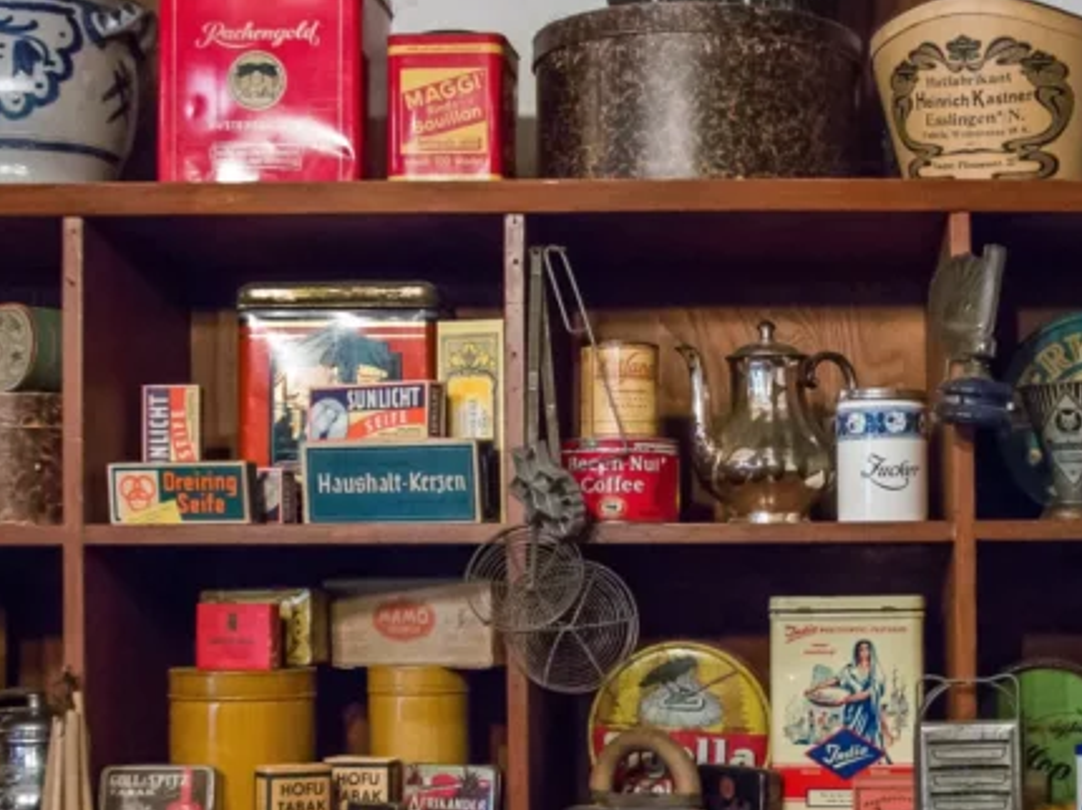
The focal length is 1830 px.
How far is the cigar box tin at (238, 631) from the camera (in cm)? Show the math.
Opposite edges: (195, 636), (283, 636)
Physical size ≈ 13.0 cm
Size in pixels = 283 − 195 = 88 px
Depth = focal length × physical size ÷ size in pixels = 1830 × 13.0 ÷ 88 = 270.3 cm
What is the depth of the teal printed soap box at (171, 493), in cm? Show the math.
Opposite edges: (108, 494), (252, 492)
Physical size ≈ 20.5 cm
Size in pixels = √((252 − 108)² + (494 − 492)²) = 144 px
Depth = focal length × physical size ÷ size in pixels = 1830 × 20.5 ÷ 144 = 260.5 cm
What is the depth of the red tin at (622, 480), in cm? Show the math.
Opposite edges: (562, 460), (681, 460)
Physical size ≈ 17.2 cm
Size in pixels = 681 − 562 = 119 px
Depth = focal length × physical size ÷ size in pixels = 1830 × 17.2 ÷ 119 = 264.5 cm
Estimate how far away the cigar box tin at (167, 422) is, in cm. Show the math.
Opposite edges: (171, 383), (171, 463)
Physical size ≈ 11.7 cm
Size in pixels = 463 − 383 = 80 px
Depth = focal length × physical size ÷ size in pixels = 1830 × 11.7 ÷ 80 = 267.6 cm
